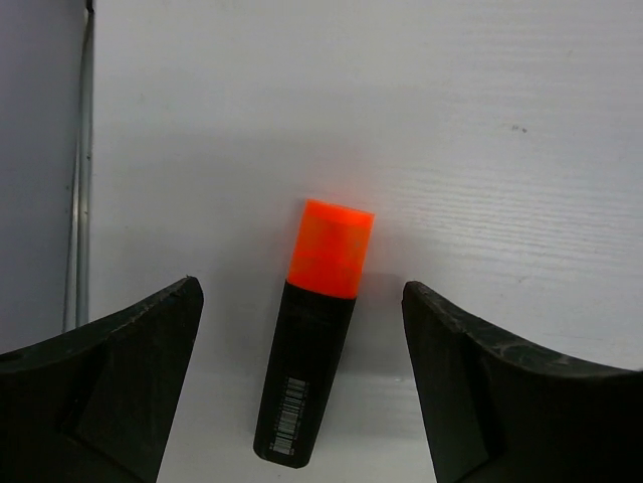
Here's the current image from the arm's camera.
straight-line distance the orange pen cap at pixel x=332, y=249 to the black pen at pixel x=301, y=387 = 2 inches.
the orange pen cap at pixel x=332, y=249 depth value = 5 inches.
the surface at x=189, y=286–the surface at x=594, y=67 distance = 6 inches.
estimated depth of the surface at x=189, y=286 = 6 inches.
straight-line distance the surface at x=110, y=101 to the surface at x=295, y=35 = 3 inches.
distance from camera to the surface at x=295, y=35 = 6 inches.
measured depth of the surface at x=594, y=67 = 5 inches.
